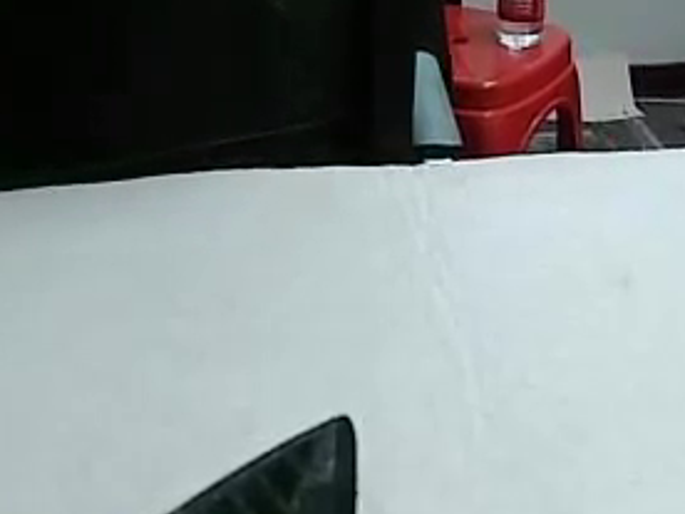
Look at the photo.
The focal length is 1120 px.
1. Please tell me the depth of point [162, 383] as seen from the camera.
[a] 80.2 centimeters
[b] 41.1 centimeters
b
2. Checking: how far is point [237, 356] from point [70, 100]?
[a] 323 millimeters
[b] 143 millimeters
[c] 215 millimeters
a
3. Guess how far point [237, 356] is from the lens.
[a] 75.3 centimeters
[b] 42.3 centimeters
b
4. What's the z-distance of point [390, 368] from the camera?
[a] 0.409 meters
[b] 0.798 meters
a
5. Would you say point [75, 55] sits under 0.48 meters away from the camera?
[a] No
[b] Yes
a
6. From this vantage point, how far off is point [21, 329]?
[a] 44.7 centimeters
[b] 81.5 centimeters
a
